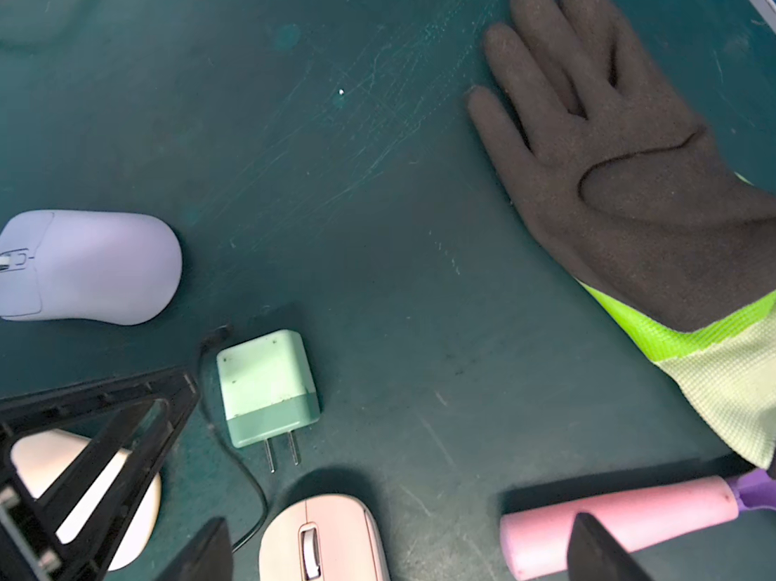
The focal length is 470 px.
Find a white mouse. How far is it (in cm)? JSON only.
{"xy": [96, 266], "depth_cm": 25.3}
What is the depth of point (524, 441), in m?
0.243
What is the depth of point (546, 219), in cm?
24.5
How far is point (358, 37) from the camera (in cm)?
29.3
